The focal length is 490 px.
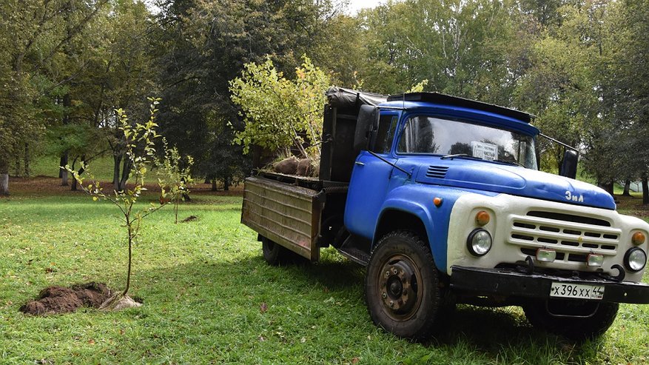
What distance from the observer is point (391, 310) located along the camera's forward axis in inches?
191

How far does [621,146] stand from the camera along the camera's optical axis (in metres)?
21.1

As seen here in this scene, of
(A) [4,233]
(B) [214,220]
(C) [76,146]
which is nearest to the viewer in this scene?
(A) [4,233]

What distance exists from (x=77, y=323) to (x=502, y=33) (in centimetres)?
3763

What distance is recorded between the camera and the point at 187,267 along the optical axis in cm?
835

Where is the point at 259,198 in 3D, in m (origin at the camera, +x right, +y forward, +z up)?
(-1.14, 8.54, -0.28)

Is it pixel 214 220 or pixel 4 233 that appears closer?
pixel 4 233

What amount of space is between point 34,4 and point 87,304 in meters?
21.3

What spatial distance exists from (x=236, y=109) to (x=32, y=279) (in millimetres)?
14246

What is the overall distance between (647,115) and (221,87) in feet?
60.9

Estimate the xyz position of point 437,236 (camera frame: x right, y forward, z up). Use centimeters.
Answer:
(99, 429, -47)

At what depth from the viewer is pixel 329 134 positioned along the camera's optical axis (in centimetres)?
654

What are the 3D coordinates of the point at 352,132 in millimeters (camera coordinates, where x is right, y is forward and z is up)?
(386, 6727, 692)

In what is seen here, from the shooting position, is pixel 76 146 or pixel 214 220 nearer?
pixel 214 220

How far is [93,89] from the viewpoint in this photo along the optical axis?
2834 cm

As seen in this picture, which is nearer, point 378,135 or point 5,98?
point 378,135

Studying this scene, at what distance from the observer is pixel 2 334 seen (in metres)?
4.77

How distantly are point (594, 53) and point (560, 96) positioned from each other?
4399mm

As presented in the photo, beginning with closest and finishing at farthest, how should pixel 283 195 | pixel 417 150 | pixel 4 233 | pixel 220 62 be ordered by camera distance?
pixel 417 150 → pixel 283 195 → pixel 4 233 → pixel 220 62

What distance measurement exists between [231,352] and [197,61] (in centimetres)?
1926

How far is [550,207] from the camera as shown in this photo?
4.19m

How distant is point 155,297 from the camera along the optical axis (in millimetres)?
6332

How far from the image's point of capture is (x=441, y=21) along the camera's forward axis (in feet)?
122
